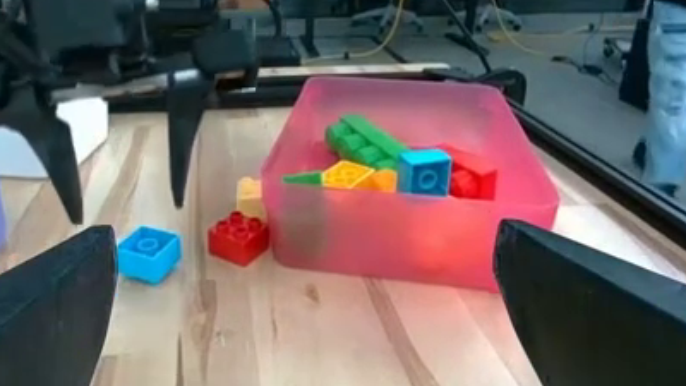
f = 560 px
Q: Q: lateral offset of the small red plastic brick at (237,239) from the end effector's fingertips.
A: Compared with the fingertips, the small red plastic brick at (237,239) sits off to the side by 3.1cm left.
Q: i need the depth for the small red plastic brick at (237,239)
A: The range from the camera to the small red plastic brick at (237,239) is 38.3cm.
